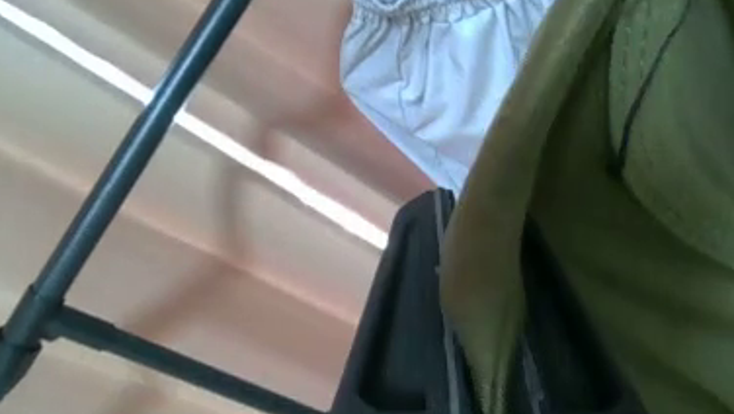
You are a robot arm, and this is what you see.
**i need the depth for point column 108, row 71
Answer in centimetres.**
61.1 centimetres.

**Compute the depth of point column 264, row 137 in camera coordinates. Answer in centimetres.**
68.4 centimetres.

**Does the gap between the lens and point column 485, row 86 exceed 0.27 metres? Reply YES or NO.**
YES.

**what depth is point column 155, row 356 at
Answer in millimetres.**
533 millimetres.

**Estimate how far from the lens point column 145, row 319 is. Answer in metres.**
0.699 metres.

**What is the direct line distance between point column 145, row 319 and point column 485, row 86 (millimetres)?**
424 millimetres.

